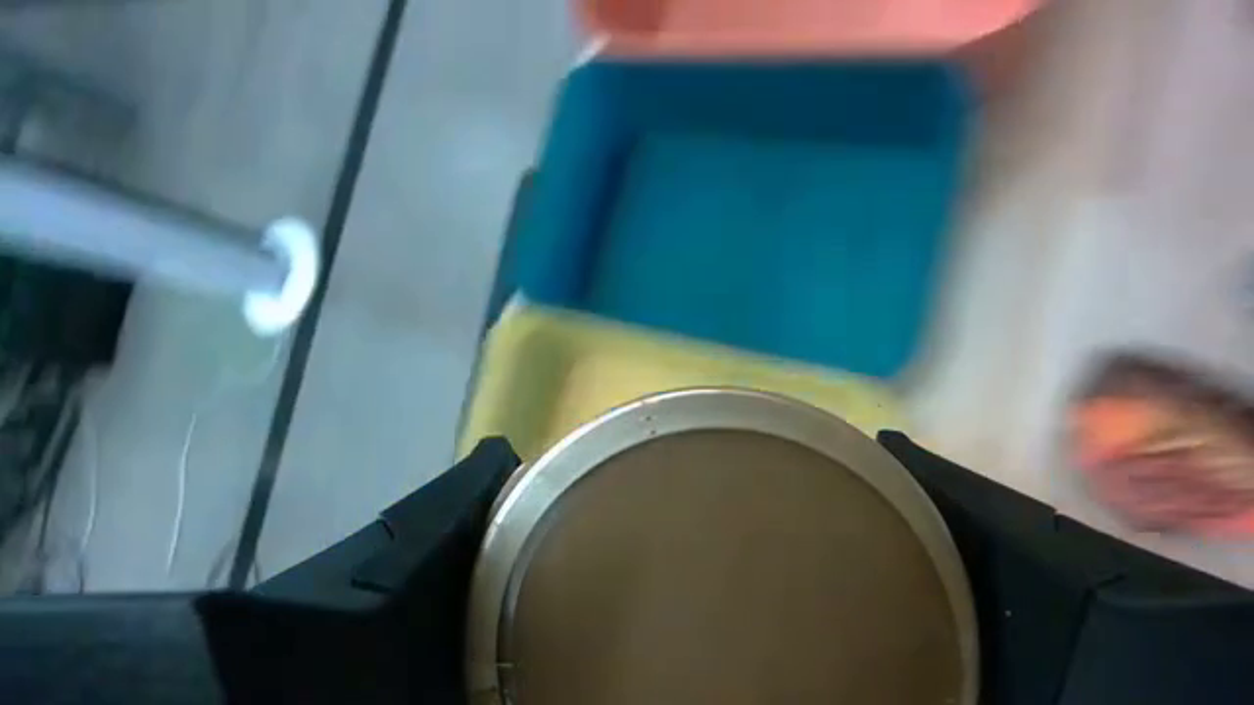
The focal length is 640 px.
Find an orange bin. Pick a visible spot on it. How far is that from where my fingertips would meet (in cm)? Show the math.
Where the fingertips would meet: pixel (691, 468), depth ~ 11.0 cm
Orange bin: pixel (837, 32), depth ~ 25.0 cm
Ahead = object depth - fingertip depth = 25.0 - 11.0 = 14.0 cm
Right of the fingertips ~ 7.1 cm
Down from the fingertips ~ -14.8 cm
Distance = sqrt(ahead**2 + right**2 + down**2) = sqrt(14.0**2 + 7.1**2 + (-14.8)**2) = 21.6 cm
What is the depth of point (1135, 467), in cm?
25.1
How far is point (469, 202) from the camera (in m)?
1.643
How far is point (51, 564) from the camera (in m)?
2.373
